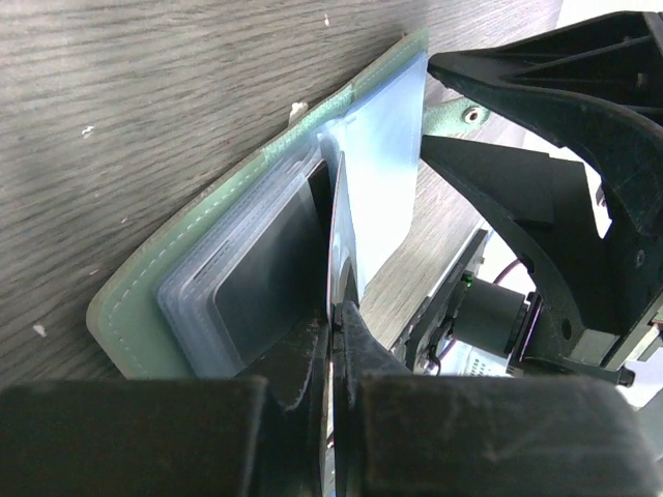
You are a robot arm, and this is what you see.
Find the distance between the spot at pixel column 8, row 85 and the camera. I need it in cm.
6.4 cm.

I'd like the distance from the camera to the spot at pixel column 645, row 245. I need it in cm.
13.9 cm.

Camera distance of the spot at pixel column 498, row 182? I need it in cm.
19.5 cm.

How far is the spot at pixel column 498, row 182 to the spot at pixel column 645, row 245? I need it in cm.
6.8 cm.

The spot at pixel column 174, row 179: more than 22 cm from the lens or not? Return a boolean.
False

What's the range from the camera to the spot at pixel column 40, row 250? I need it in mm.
76 mm.

